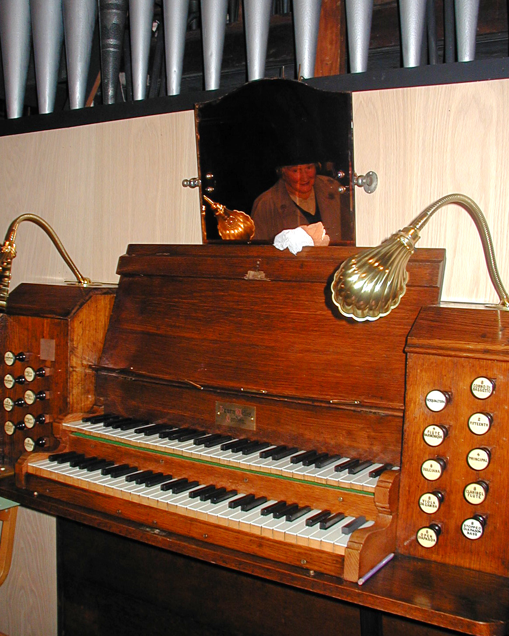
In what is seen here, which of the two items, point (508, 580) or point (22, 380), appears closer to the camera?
point (508, 580)

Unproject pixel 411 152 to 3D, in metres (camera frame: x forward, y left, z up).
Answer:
(2.08, -0.51, 0.54)

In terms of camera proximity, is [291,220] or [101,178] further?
[101,178]

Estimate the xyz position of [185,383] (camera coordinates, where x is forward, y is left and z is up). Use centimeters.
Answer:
(208, 22, -21)

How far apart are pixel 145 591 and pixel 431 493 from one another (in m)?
1.56

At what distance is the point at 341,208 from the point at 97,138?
4.14ft

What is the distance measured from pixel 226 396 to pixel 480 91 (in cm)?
122

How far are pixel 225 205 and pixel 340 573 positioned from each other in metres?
1.40

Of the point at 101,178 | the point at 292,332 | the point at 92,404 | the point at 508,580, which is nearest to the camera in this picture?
the point at 508,580

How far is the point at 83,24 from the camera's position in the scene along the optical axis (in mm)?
2691

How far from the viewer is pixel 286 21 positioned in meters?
2.66

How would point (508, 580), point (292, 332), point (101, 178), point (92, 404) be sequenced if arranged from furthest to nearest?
point (101, 178)
point (92, 404)
point (292, 332)
point (508, 580)

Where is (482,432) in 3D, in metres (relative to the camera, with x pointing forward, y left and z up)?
(1.45, -0.52, -0.26)

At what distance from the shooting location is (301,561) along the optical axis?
58.1 inches

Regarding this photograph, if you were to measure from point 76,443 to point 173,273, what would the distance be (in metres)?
0.66

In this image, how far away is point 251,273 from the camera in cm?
204

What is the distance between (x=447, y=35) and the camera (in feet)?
7.22

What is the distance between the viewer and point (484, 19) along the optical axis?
7.92 feet

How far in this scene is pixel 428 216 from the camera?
1.51m

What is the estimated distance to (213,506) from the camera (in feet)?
5.48

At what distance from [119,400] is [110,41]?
1.51 meters

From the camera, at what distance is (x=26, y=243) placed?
120 inches

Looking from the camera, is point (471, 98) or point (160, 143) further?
point (160, 143)
